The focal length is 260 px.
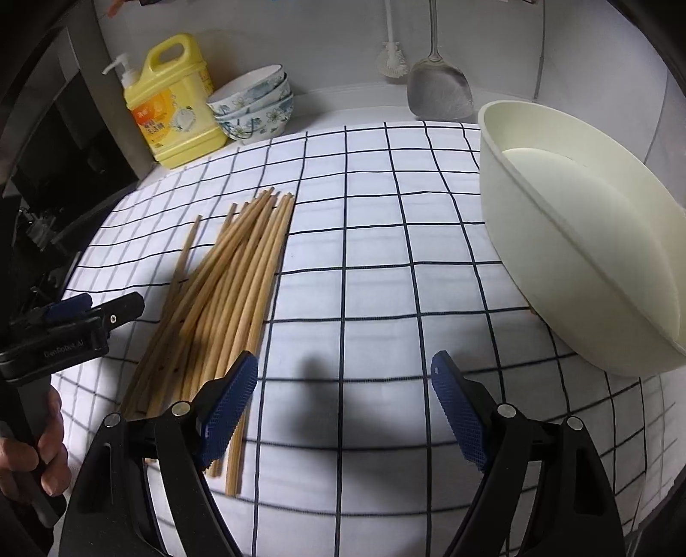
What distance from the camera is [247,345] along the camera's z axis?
16.0cm

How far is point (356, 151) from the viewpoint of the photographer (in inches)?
10.32

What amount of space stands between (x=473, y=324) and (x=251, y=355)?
130 mm

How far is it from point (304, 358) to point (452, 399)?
9.3cm

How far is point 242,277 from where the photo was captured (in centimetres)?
19.1

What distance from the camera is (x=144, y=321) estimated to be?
18.5cm

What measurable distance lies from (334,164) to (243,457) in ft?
0.898

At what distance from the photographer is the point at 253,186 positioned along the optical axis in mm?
261

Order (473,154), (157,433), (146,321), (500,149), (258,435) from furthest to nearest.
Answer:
1. (473,154)
2. (500,149)
3. (146,321)
4. (258,435)
5. (157,433)

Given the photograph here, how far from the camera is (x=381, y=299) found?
0.169m

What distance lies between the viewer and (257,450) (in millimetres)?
127

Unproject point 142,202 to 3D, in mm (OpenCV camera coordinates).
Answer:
(-307, -137, 297)

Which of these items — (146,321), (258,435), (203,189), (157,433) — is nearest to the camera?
(157,433)

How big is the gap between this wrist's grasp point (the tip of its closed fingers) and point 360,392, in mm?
24

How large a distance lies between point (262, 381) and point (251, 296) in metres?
0.061

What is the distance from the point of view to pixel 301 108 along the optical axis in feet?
1.165

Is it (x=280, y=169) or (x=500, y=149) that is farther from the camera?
(x=280, y=169)

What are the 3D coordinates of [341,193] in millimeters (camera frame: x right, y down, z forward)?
(-3, -91, 230)

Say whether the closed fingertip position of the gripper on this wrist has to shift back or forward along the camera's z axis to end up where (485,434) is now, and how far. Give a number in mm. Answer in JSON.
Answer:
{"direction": "back", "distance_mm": 67}

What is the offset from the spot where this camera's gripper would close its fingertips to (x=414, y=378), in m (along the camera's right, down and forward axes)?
(0.038, 0.012, 0.010)

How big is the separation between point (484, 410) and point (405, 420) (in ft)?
0.213

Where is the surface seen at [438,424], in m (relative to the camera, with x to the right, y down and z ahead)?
(0.051, 0.072, 0.123)

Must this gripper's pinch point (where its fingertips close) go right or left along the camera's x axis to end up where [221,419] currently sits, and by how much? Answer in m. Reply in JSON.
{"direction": "left", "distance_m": 0.043}

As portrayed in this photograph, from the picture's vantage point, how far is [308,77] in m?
0.316

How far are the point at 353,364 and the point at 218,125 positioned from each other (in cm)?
39.4
